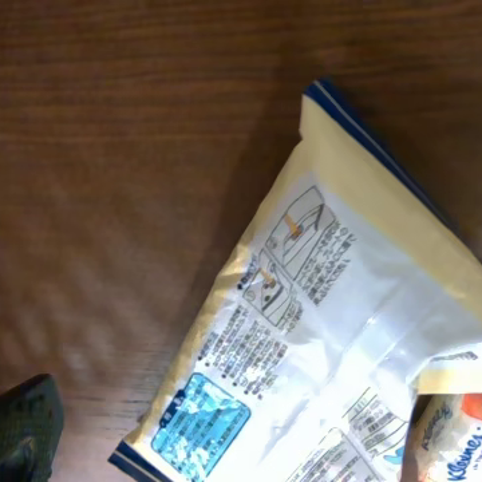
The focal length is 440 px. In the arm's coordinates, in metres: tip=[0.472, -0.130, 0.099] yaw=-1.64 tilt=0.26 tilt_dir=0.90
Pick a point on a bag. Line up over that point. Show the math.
Bag: pixel (359, 315)
Going straight down, the gripper lands at: (311, 289)
Error right in the picture ≈ 0.016 m
Error up in the picture ≈ -0.003 m
Picture right, in the arm's axes = (cos(yaw), sin(yaw)) = (cos(-1.64), sin(-1.64)) = (-0.069, -0.998)
Picture up, in the arm's axes = (-sin(yaw), cos(yaw)) = (0.998, -0.069)
Move = error right * picture right + error up * picture up = 0.016 * (-0.069, -0.998) + (-0.003) * (0.998, -0.069) = (-0.004, -0.016) m
Target = tip + move = (0.472, -0.130) + (-0.004, -0.016) = (0.468, -0.146) m
Distance to move = sqrt((-0.004)^2 + (-0.016)^2) = 0.016 m
Lined up before moving (within 0.02 m)? 0.016 < 0.02, so yes
